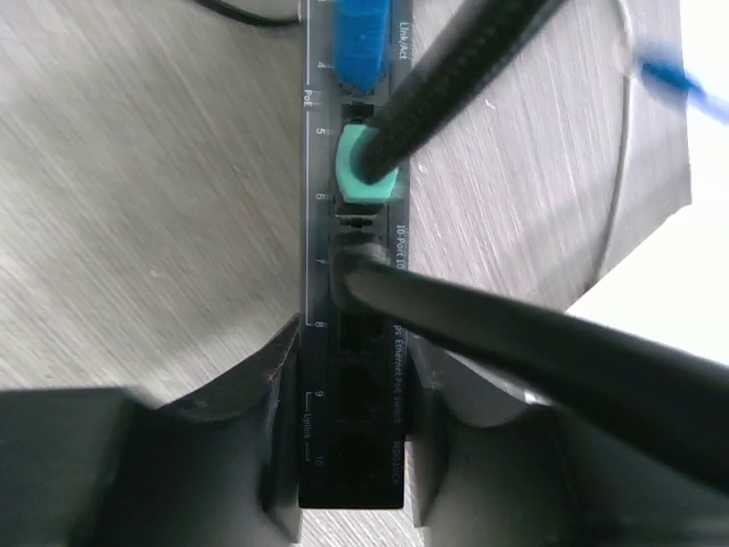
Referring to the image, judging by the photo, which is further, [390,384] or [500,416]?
[390,384]

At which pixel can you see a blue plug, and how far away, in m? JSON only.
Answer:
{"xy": [362, 40], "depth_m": 0.093}

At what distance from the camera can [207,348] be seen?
184 millimetres

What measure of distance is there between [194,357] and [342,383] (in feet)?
0.32

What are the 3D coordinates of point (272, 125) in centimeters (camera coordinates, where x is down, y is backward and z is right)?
(-6.1, -18.4, -3.9)

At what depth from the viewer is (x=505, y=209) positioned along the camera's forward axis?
0.928ft

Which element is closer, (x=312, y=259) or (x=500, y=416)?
(x=500, y=416)

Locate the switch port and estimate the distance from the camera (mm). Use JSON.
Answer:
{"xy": [359, 112], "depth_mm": 107}

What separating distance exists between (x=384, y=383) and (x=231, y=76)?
0.13 metres

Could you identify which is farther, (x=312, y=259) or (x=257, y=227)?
(x=257, y=227)

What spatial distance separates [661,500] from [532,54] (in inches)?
11.57

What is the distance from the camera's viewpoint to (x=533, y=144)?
288 millimetres

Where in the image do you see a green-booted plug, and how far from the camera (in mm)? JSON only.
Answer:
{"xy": [368, 171], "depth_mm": 93}

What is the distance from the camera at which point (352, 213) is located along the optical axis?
0.355 feet

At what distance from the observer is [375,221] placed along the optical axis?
11.0cm

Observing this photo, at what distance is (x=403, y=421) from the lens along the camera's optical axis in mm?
112

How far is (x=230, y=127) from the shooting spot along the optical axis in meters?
0.17

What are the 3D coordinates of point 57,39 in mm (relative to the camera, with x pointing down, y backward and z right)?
(-73, -138, -96)

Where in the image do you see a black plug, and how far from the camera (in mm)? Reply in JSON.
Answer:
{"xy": [358, 256], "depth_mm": 88}

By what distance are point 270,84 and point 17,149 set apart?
0.09 metres

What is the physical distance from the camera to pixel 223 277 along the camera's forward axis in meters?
0.18
